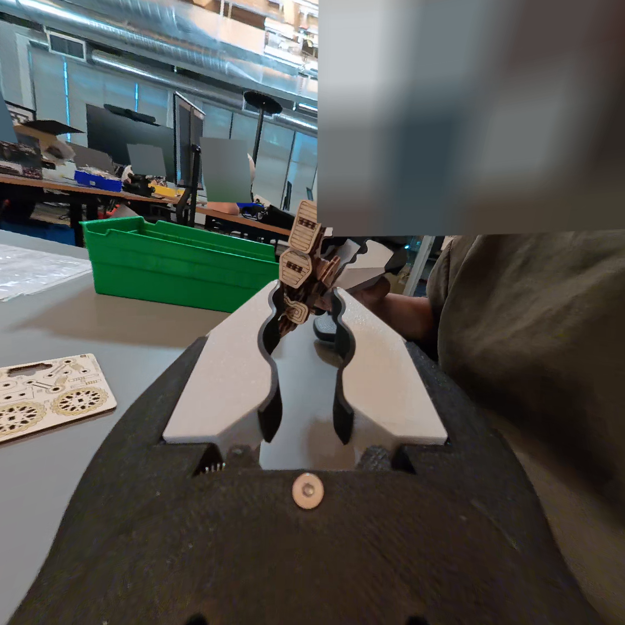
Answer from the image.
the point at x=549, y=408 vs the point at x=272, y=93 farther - the point at x=272, y=93
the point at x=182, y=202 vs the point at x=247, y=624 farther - the point at x=182, y=202
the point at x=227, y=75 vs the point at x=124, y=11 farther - the point at x=227, y=75
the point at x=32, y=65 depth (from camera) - 4.99m
